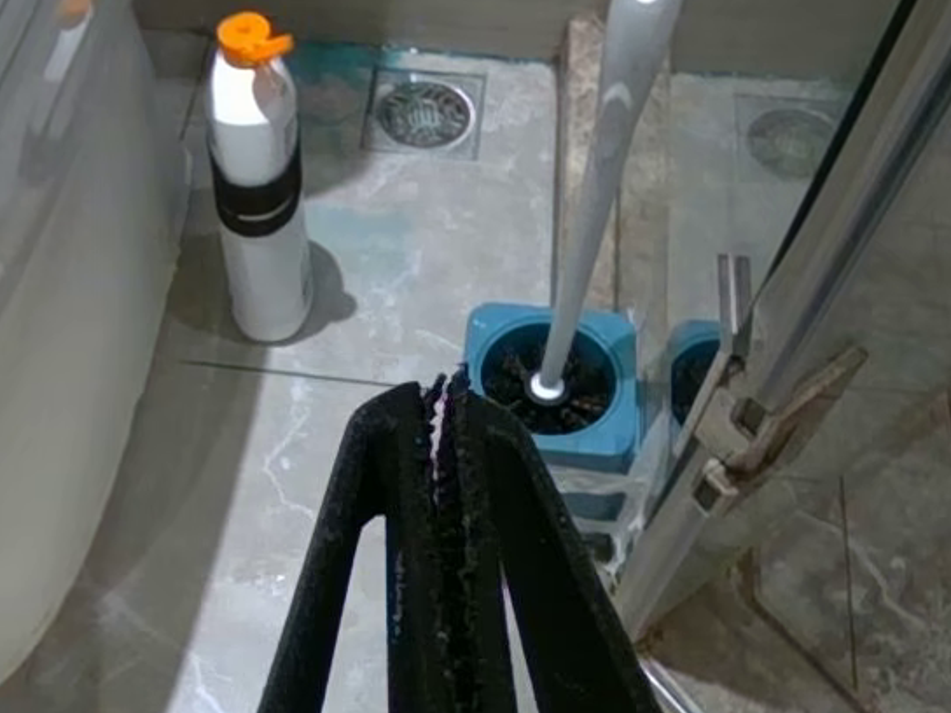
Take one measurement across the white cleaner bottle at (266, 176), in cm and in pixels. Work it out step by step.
Actual size ≈ 5.4 cm
Endpoints: (213, 181), (300, 173)
Size in pixels = √((300 − 213)² + (181 − 173)²) = 87 px
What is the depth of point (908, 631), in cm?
69.0
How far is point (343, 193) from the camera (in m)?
0.90
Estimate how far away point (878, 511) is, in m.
0.74
